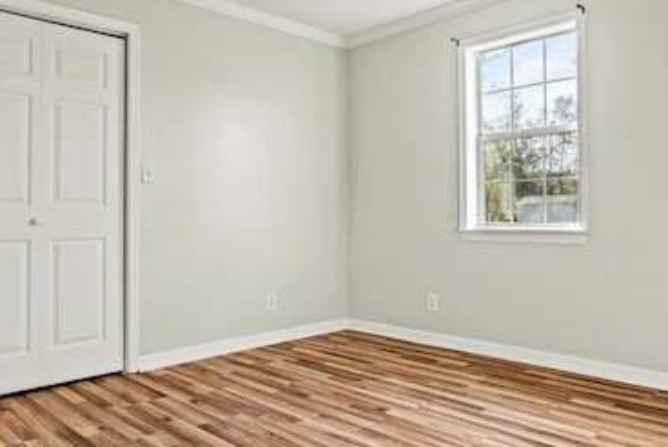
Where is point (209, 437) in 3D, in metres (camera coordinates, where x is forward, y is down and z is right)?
(2.52, 0.94, -0.54)

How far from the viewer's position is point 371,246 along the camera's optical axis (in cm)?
472

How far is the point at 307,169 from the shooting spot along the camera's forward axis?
4.65m

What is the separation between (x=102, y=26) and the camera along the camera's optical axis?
3.49 metres

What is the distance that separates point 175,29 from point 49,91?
93 centimetres

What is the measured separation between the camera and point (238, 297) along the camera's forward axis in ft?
13.7

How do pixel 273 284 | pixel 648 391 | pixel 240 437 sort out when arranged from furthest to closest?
pixel 273 284 > pixel 648 391 > pixel 240 437

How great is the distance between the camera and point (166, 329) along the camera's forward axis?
376 cm

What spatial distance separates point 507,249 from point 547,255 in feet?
0.95

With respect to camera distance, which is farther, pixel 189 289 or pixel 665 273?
pixel 189 289

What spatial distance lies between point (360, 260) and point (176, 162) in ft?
5.78

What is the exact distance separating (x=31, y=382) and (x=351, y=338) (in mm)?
2214

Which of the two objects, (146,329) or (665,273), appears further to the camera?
(146,329)

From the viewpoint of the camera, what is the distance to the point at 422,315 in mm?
4335

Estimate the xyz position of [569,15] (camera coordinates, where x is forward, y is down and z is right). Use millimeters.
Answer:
(3431, -1275, 1448)

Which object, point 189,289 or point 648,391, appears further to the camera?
point 189,289

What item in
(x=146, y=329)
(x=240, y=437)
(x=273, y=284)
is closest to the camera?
(x=240, y=437)

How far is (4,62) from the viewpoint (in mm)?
3157

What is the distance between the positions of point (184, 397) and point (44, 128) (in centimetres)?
170

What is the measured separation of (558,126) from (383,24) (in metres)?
1.71

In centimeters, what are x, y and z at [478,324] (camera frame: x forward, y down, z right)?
(396, 71, 102)

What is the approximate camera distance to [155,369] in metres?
3.65

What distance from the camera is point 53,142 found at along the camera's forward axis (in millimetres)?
3321
